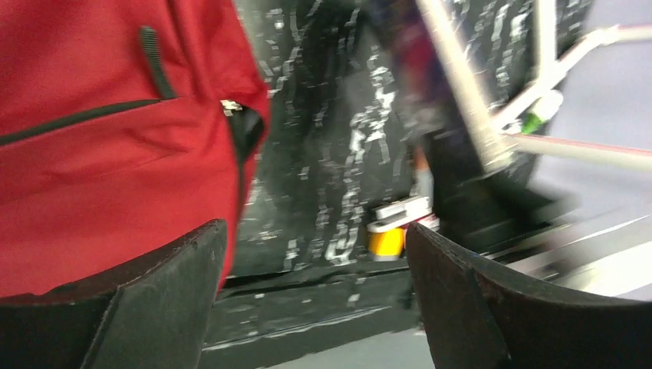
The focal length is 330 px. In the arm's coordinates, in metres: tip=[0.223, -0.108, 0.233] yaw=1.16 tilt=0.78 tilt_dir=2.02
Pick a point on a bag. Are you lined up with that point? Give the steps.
Bag: at (134, 105)
Going straight down, the gripper lands at: (210, 156)
Gap right in the picture ~ -0.054 m
Gap up in the picture ~ 0.046 m
Picture right, in the arm's axes = (cos(yaw), sin(yaw)) = (cos(1.16), sin(1.16)) = (0.399, 0.917)
Picture up, in the arm's axes = (-sin(yaw), cos(yaw)) = (-0.917, 0.399)
Move = gap right * picture right + gap up * picture up = -0.054 * (0.399, 0.917) + 0.046 * (-0.917, 0.399) = (-0.064, -0.031) m
New position = tip + move = (0.223, -0.108) + (-0.064, -0.031) = (0.159, -0.139) m
Length of the move = sqrt((-0.064)**2 + (-0.031)**2) = 0.071 m
Lined up (within 0.02 m)? 0.071 >= 0.02, so no
